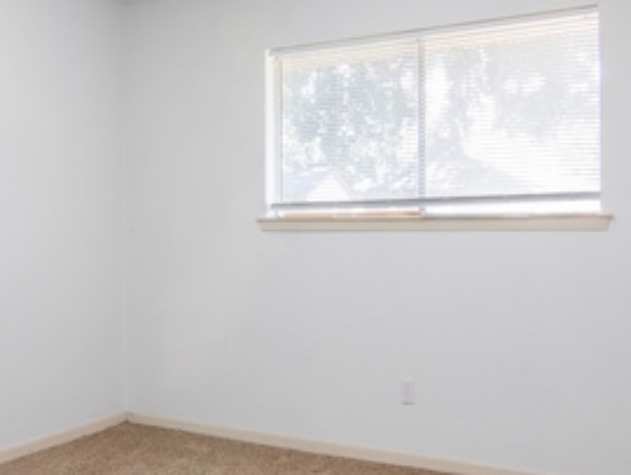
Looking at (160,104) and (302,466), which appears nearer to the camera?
(302,466)

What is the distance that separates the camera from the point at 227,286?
4.26 metres

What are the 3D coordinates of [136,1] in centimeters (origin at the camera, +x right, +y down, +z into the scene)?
(-105, -137, 450)

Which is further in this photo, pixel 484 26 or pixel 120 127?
pixel 120 127

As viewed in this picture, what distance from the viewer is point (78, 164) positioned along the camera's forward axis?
4.24 metres

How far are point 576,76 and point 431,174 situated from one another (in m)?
0.74

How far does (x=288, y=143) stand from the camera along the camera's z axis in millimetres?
4185

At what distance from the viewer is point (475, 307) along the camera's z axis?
145 inches

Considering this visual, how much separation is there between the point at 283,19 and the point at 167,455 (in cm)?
231

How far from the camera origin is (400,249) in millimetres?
3830

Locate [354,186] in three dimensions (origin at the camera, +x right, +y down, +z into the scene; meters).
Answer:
(0.18, -0.26, 3.99)

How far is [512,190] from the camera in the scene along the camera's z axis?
11.9 feet

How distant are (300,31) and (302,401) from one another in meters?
1.90

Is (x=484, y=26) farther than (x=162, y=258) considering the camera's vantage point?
No

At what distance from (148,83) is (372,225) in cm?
162

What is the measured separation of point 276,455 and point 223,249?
3.67ft

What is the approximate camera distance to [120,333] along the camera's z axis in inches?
178

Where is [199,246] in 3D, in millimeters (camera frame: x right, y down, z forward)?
(-656, 52, 4348)

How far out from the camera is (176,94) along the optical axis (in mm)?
4416

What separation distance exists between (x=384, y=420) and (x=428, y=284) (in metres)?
0.70

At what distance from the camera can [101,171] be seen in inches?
173
